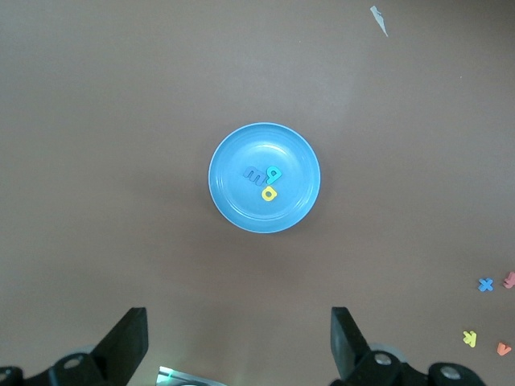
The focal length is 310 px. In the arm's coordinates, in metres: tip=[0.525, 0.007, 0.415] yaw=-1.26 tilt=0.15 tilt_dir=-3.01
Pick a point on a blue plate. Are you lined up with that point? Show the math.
Blue plate: at (263, 168)
Going straight down, the gripper lands at: (260, 177)
Gap right in the image: about 0.007 m
Gap up in the image: about 0.016 m
Image right, in the arm's axes = (cos(yaw), sin(yaw)) = (cos(-1.26), sin(-1.26)) = (0.306, -0.952)
Image up, in the arm's axes = (-sin(yaw), cos(yaw)) = (0.952, 0.306)
Move = gap right * image right + gap up * image up = 0.007 * (0.306, -0.952) + 0.016 * (0.952, 0.306) = (0.017, -0.002) m
Goal = tip + move = (0.525, 0.007) + (0.017, -0.002) = (0.542, 0.005) m
Length of the move = sqrt(0.017^2 + (-0.002)^2) = 0.017 m
Lined up (within 0.02 m)? 0.017 < 0.02, so yes
